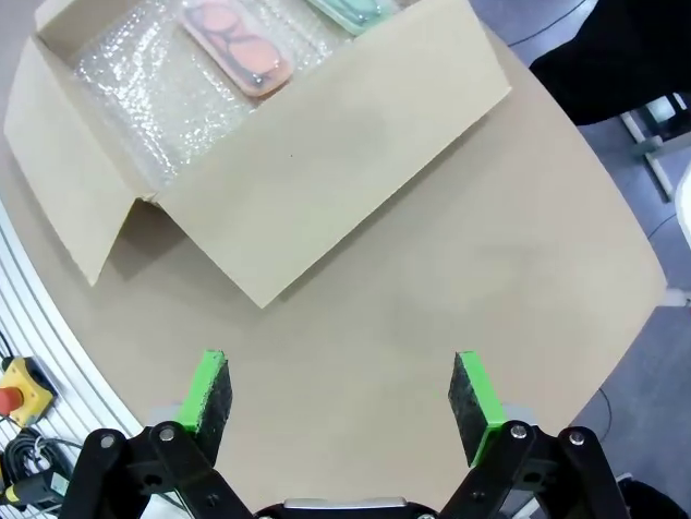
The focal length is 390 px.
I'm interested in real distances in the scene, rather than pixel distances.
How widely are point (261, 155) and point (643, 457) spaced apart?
82.82 inches

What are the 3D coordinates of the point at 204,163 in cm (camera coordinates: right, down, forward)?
(-10.5, -7.2, 27.4)

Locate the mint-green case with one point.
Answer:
(356,8)

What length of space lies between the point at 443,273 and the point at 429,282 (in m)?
0.02

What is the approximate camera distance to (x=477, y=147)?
0.40 m

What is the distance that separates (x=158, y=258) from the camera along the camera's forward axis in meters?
0.36

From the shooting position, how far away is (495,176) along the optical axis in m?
0.40

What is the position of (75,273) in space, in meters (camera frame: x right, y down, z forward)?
(-0.286, 0.013, 0.349)

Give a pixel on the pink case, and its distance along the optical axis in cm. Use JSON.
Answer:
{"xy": [238, 39], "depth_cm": 36.6}

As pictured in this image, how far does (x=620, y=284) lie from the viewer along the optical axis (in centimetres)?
41.2

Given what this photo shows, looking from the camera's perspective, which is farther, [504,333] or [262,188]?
[504,333]

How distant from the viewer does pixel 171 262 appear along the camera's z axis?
1.184ft

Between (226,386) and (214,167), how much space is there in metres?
0.20

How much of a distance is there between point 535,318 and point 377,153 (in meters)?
0.25

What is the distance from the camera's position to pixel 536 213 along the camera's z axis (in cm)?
40.2

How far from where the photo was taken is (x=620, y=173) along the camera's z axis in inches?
53.82

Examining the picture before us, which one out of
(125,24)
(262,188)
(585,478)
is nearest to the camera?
(585,478)

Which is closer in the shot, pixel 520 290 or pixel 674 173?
pixel 520 290

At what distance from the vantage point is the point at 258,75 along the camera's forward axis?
36.5 cm
